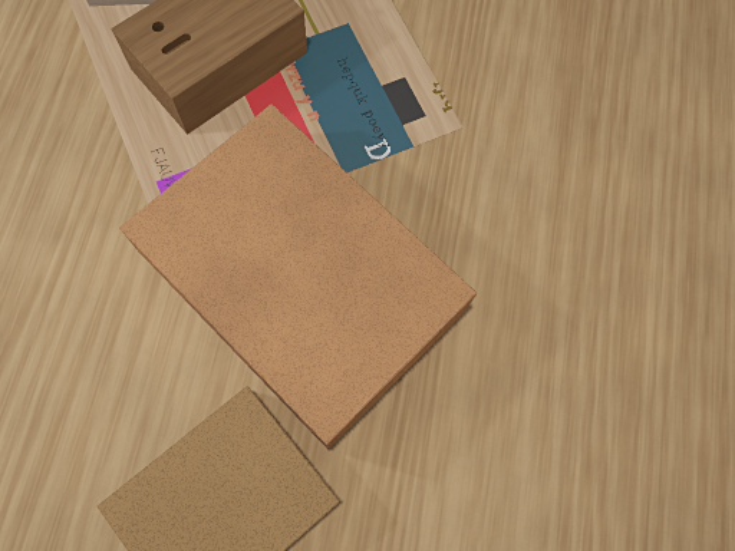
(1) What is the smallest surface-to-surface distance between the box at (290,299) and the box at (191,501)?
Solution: about 9 mm
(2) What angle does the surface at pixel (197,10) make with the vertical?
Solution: about 90 deg
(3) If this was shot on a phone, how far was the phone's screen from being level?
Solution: about 19 deg
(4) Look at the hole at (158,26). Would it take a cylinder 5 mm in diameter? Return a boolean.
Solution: true
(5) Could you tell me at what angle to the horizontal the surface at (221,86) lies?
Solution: about 90 deg
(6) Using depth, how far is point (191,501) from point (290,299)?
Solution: about 131 mm
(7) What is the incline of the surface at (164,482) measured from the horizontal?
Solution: about 0 deg
